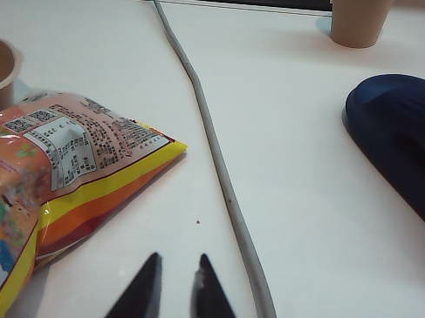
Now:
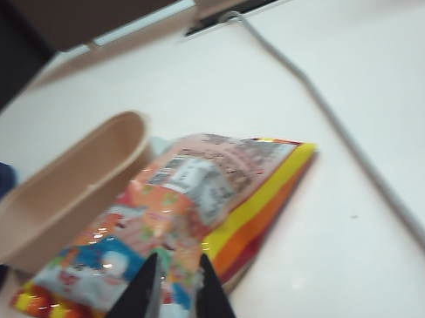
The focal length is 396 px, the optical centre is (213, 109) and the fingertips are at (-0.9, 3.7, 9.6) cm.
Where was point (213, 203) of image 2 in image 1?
[70, 170]
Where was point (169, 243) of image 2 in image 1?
[9, 196]
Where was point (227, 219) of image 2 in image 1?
[77, 191]
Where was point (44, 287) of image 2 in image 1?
out of view
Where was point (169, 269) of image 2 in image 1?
[0, 224]
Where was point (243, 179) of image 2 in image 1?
[109, 155]
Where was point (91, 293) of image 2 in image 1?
out of view
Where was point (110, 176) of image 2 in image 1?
out of view
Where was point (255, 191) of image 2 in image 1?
[116, 171]
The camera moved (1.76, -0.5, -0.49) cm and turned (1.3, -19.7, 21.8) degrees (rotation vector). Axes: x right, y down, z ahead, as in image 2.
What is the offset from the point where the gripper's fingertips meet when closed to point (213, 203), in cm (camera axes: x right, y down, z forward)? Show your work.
In image 1: (70, 170)
Lens distortion: small
Without the rotation = (70, 170) rotated by (-1.3, 19.7, -21.8) degrees = (241, 197)
Shift in x = 241 - 213 = 28 px
Pixels from centre = 241 - 213 = 28 px
Depth = (focal length · move right - pixels from centre · move ahead) / shift = (396 · 1.76 - 28 · (-0.49)) / 28 = (696.96 - (-13.72)) / 28 = 710.68 / 28 = 25.4 cm
Right of the camera = (x - centre x) · depth / focal length = (213 - 213) · 25.4 / 396 = 0.0 cm
Down from the camera = (y - centre y) · depth / focal length = (203 - 109) · 25.4 / 396 = 6.0 cm
Offset = (right, down, depth) - fingertips = (0.0, 6.0, 25.4) - (-0.9, 3.7, 9.6) = (0.9, 2.3, 15.8) cm
If I closed now, would that point be between the fingertips? no
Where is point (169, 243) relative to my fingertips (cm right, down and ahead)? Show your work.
In image 1: (9, 196)
Lens distortion: small
Without the rotation = (9, 196) rotated by (-1.3, 19.7, -21.8) degrees = (200, 237)
Shift in x = 200 - 169 = 31 px
Pixels from centre = 200 - 213 = -13 px
Depth = (focal length · move right - pixels from centre · move ahead) / shift = (396 · 1.76 - (-13) · (-0.49)) / 31 = (696.96 - 6.37) / 31 = 690.59 / 31 = 22.3 cm
Right of the camera = (x - centre x) · depth / focal length = (169 - 213) · 22.3 / 396 = -2.5 cm
Down from the camera = (y - centre y) · depth / focal length = (243 - 109) · 22.3 / 396 = 7.5 cm
Offset = (right, down, depth) - fingertips = (-2.5, 7.5, 22.3) - (-0.9, 3.7, 9.6) = (-1.6, 3.8, 12.7) cm
If I closed now, would that point be between the fingertips? no
